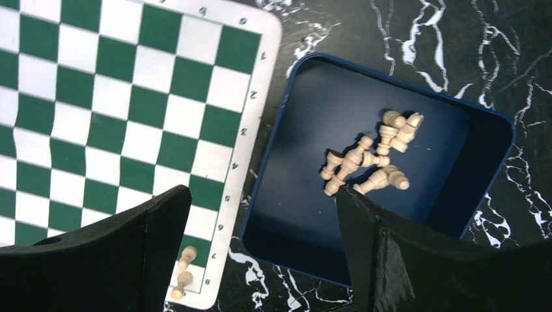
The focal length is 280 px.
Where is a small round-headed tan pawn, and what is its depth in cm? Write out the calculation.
Position in the image: (394, 119)
Edges: (383, 115), (406, 123)
Size in the image = sqrt((406 - 383)**2 + (123 - 115)**2) = 24 px
Actual size ~ 2.3 cm
Distance from the camera = focal length * actual size / size in the image = 280 * 2.3 / 24 = 26.8 cm
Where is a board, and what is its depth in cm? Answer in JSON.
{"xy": [135, 77], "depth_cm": 27.0}
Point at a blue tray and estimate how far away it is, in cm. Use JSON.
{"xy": [340, 97], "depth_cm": 26.7}
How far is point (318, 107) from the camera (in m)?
0.271
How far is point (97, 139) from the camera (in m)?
0.287
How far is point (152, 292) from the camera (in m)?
0.100
